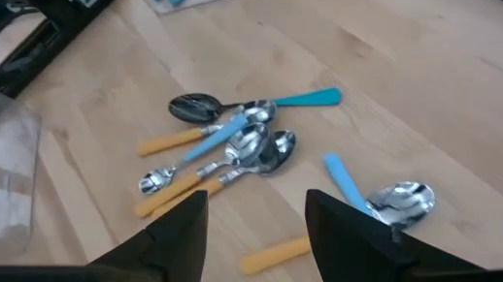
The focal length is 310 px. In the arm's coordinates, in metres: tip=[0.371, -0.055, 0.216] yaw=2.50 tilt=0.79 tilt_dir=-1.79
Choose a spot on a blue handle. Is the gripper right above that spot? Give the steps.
Blue handle: at (326, 97)
Where the gripper would land: (323, 238)
Gap right in the picture ≈ 0.017 m
Gap up in the picture ≈ 0.150 m
Picture right, in the arm's axes = (cos(yaw), sin(yaw)) = (cos(2.50), sin(2.50)) = (-0.801, 0.598)
Picture up, in the arm's axes = (-sin(yaw), cos(yaw)) = (-0.598, -0.801)
Move = gap right × picture right + gap up × picture up = 0.017 × (-0.801, 0.598) + 0.150 × (-0.598, -0.801) = (-0.103, -0.110) m
Goal = tip + move = (0.371, -0.055) + (-0.103, -0.110) = (0.268, -0.165) m
Distance to move = √((-0.103)² + (-0.110)²) = 0.151 m
Lined up (within 0.02 m)? 0.151 ≥ 0.02, so no
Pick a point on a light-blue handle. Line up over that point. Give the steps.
Light-blue handle: at (238, 122)
Where the gripper would land: (323, 238)
Gap right in the picture ≈ -0.081 m
Gap up in the picture ≈ 0.130 m
Picture right, in the arm's axes = (cos(yaw), sin(yaw)) = (cos(2.50), sin(2.50)) = (-0.801, 0.598)
Picture up, in the arm's axes = (-sin(yaw), cos(yaw)) = (-0.598, -0.801)
Move = gap right × picture right + gap up × picture up = -0.081 × (-0.801, 0.598) + 0.130 × (-0.598, -0.801) = (-0.013, -0.153) m
Goal = tip + move = (0.371, -0.055) + (-0.013, -0.153) = (0.358, -0.208) m
Distance to move = √((-0.013)² + (-0.153)²) = 0.154 m
Lined up already (within 0.02 m)? 0.154 ≥ 0.02, so no
